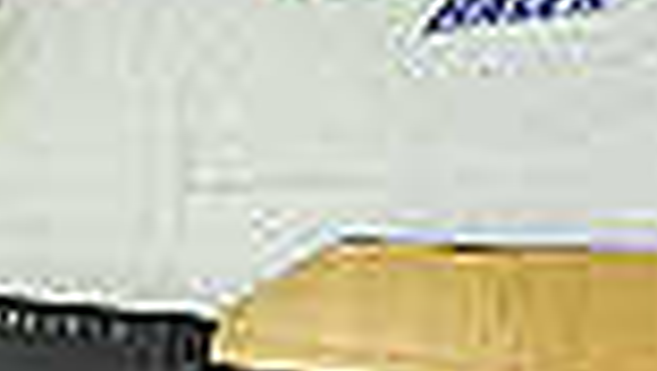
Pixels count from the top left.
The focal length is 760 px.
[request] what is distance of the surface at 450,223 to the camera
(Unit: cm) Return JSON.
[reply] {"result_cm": 34.4}
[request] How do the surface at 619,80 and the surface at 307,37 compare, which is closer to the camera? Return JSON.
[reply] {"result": "surface at 619,80"}
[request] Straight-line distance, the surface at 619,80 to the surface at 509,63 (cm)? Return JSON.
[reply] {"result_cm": 4.6}
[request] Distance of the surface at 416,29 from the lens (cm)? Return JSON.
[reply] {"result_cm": 38.0}
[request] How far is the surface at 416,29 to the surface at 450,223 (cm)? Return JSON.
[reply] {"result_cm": 10.0}
